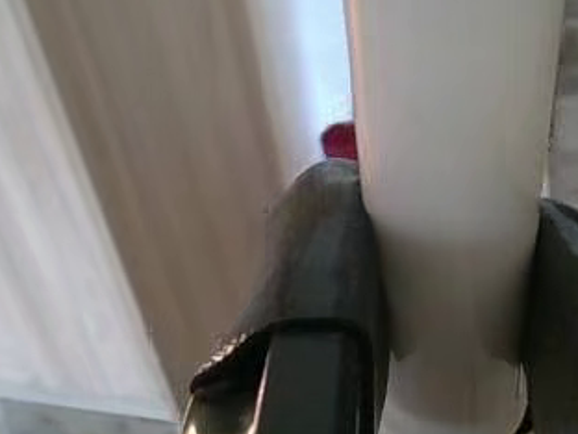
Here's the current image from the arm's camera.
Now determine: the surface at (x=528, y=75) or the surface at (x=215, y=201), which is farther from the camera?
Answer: The surface at (x=215, y=201)
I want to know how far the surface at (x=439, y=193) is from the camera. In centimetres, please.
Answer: 7.8 cm
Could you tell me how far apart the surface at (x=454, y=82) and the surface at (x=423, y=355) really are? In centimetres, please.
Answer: 3.7 cm
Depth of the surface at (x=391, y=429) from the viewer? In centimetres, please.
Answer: 10.8 cm
